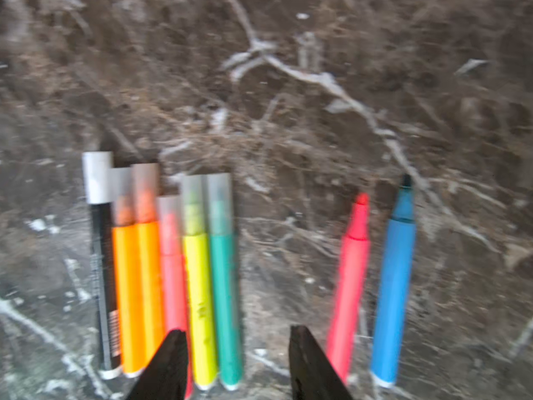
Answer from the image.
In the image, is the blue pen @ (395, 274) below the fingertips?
no
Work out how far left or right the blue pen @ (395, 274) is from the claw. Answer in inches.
right 3.6
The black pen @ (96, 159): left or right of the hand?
left
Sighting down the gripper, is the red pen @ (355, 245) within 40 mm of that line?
no
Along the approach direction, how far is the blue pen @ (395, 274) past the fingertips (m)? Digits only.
0.066
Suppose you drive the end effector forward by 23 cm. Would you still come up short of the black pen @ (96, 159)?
no
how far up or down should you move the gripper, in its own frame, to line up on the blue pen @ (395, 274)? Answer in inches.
down 1.3
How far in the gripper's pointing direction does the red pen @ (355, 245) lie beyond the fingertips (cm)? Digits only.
7.3
